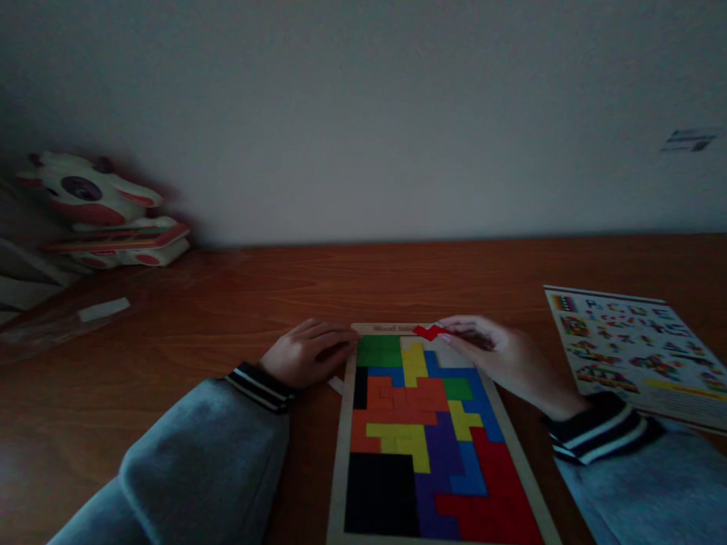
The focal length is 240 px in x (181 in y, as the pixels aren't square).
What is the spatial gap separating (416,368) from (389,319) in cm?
10.2

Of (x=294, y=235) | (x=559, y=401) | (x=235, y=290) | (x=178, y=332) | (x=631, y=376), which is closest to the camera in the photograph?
(x=559, y=401)

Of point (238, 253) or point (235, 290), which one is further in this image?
point (238, 253)

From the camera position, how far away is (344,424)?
0.256 metres

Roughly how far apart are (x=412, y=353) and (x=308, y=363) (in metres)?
0.141

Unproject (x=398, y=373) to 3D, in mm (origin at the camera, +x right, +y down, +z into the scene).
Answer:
(43, 169, 302)

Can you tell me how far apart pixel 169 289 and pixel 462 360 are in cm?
58.2

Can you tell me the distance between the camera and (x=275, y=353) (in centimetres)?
28.1

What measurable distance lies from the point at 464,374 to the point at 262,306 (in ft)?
1.139

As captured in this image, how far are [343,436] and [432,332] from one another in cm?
17.7

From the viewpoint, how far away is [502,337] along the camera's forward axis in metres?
0.261

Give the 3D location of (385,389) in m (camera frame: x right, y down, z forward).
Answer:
(0.026, 0.185, 0.285)

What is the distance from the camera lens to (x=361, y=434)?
0.816ft

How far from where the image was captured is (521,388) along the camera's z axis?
0.236 m

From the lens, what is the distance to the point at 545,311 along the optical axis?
1.257ft

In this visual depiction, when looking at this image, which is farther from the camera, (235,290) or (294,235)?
(294,235)

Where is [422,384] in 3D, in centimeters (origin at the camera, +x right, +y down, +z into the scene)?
(7.1, 17.9, 28.9)

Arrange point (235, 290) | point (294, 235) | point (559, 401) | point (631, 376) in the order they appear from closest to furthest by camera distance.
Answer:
point (559, 401), point (631, 376), point (235, 290), point (294, 235)

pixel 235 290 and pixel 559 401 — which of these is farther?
pixel 235 290

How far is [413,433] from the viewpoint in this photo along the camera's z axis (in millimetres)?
246

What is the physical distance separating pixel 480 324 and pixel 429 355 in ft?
0.294

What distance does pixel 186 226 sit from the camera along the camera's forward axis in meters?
0.578

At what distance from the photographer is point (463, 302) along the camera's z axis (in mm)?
403
